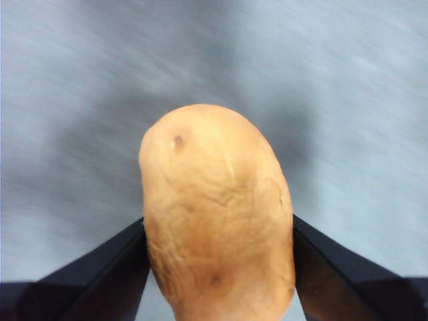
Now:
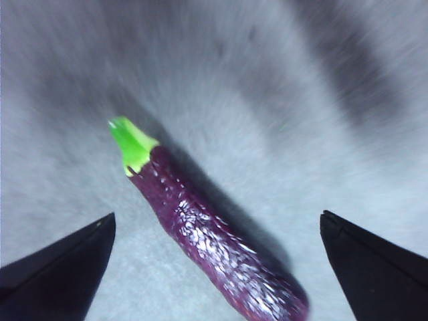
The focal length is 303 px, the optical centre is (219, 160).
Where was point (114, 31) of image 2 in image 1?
out of view
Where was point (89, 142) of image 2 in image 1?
out of view
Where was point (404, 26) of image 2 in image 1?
out of view
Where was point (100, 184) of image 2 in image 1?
out of view
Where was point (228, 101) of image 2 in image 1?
out of view
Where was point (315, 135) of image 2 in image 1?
out of view
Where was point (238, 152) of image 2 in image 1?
out of view
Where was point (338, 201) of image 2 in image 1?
out of view
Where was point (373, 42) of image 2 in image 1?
out of view
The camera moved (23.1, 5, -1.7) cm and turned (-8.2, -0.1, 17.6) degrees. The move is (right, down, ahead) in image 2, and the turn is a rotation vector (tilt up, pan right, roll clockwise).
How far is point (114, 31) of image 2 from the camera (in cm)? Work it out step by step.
In image 1: out of view, so can't triangulate
Estimated depth ≈ 20.1 cm
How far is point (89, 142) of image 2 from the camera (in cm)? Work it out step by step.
In image 1: out of view, so can't triangulate
Estimated depth ≈ 20.2 cm
